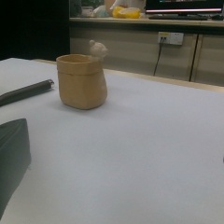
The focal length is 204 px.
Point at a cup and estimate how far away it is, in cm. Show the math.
Location: (82, 81)
Edges: (58, 75), (104, 75)
Size in pixels = 104 − 58 = 46 px
True size ≈ 7.5 cm
Depth = focal length × true size ÷ size in pixels = 204 × 7.5 ÷ 46 = 33.3 cm
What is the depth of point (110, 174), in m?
0.210
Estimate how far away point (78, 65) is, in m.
0.308
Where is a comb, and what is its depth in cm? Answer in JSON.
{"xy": [11, 95], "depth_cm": 36.5}
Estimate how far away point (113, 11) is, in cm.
184.9
